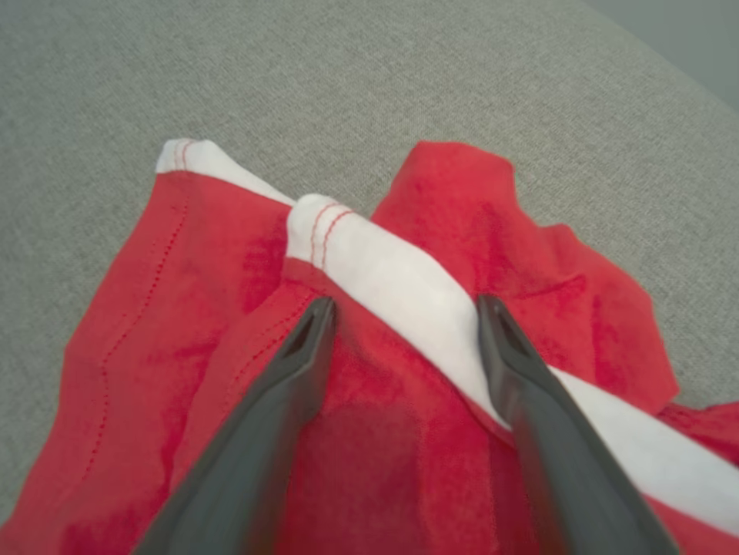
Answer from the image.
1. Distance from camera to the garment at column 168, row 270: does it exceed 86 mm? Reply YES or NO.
YES.
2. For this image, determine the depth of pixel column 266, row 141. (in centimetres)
That's 15.6 cm.
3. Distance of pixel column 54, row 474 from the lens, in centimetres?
I'd estimate 10.4 cm.
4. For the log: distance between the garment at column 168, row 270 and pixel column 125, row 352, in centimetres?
Looks like 2.7 cm.
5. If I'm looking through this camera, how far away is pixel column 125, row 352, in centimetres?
The depth is 11.3 cm.
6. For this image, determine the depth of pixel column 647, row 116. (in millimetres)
Pixel column 647, row 116 sits about 178 mm away.
